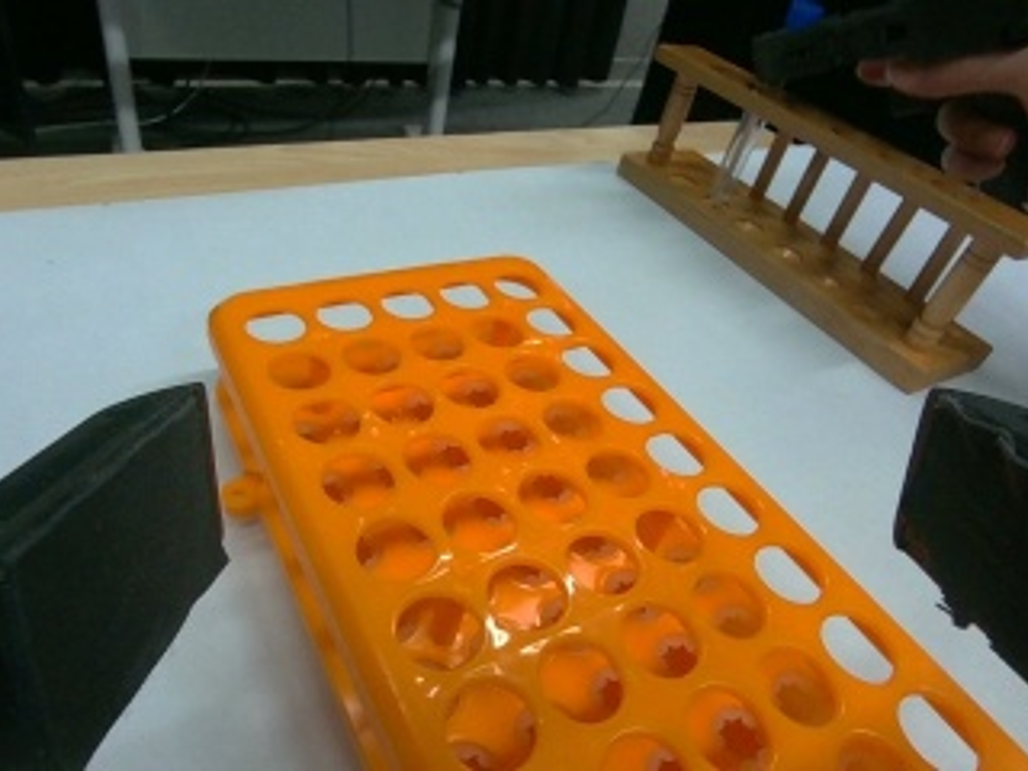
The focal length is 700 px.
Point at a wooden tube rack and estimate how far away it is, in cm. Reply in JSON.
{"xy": [891, 322], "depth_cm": 36.3}
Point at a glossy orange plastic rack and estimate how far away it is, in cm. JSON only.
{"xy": [579, 608], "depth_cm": 15.9}
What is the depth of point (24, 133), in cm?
138.0
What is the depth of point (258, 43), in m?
1.573
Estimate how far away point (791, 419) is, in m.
0.308
